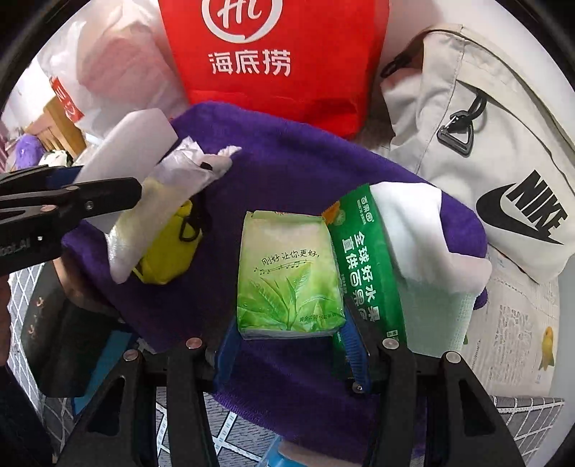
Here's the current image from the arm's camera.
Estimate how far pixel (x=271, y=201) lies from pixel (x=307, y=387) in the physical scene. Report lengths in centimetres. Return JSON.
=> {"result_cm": 14.6}
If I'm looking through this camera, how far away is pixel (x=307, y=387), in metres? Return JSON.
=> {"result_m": 0.122}
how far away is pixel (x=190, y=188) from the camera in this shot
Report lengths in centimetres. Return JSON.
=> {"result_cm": 14.0}
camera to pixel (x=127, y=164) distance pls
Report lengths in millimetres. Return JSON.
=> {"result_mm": 97}
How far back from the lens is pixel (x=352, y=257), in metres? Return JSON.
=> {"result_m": 0.137}
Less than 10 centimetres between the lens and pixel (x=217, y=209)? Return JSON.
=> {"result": false}
